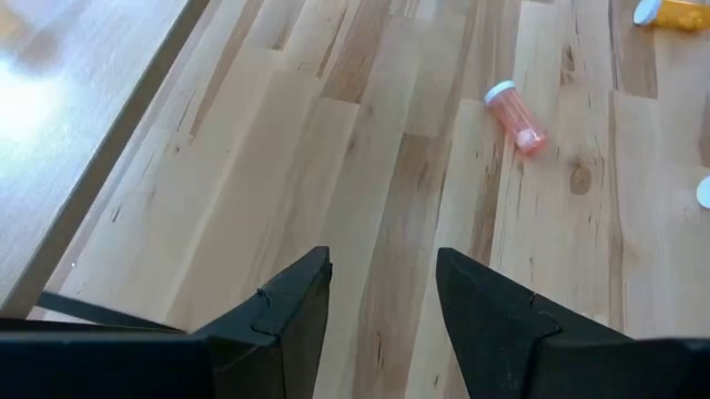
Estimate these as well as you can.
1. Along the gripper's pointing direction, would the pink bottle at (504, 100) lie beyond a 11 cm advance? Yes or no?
Yes.
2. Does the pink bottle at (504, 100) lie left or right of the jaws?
Right.
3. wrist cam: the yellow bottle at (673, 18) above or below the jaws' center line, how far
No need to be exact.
11 cm up.
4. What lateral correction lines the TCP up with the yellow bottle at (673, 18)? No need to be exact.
29 cm to the right.
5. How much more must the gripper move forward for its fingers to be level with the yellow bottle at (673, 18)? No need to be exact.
Around 29 cm.
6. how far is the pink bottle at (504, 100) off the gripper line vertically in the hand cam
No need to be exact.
3 cm up.
